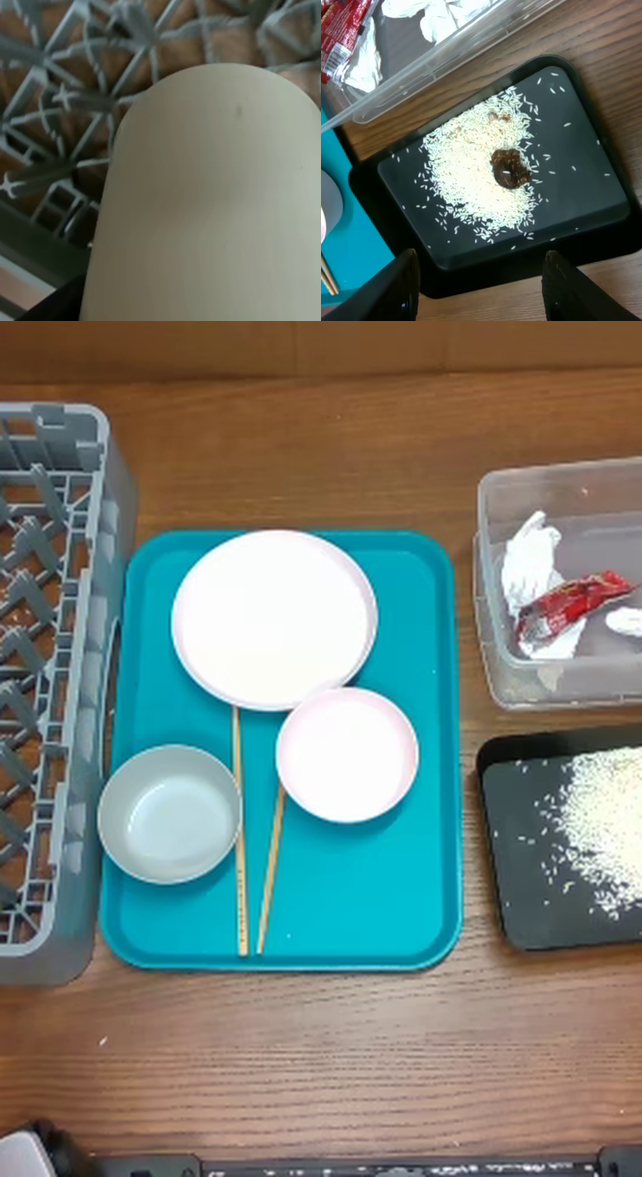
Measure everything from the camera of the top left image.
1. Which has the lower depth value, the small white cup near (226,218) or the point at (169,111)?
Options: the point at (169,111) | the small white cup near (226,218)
the small white cup near (226,218)
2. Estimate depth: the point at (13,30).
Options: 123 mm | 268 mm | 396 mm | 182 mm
268 mm
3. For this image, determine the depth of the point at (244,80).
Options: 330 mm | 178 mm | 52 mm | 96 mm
96 mm
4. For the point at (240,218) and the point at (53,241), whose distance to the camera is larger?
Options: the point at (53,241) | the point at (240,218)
the point at (53,241)
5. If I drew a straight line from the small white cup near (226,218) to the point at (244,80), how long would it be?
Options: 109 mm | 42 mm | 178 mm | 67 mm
42 mm
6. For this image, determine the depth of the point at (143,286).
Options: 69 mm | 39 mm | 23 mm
69 mm
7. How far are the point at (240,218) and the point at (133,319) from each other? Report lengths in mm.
26 mm
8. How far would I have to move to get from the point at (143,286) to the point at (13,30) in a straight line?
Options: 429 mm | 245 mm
245 mm
